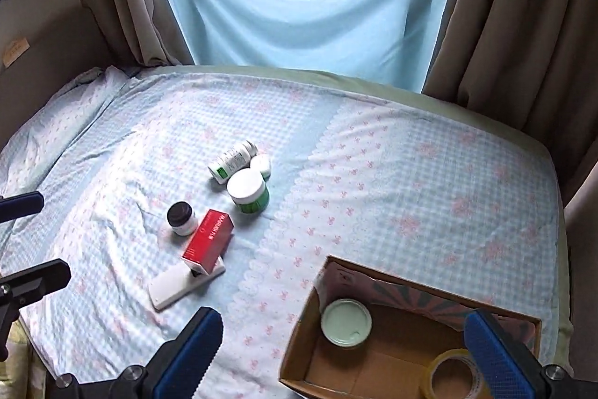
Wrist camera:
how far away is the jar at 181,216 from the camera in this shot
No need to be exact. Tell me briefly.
The jar at 181,216 appears at a camera distance of 19 in.
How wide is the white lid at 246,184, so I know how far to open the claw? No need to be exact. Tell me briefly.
Measured across, the white lid at 246,184 comes to 3 in.
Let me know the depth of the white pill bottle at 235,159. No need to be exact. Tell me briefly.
The distance from the camera to the white pill bottle at 235,159 is 21 in.
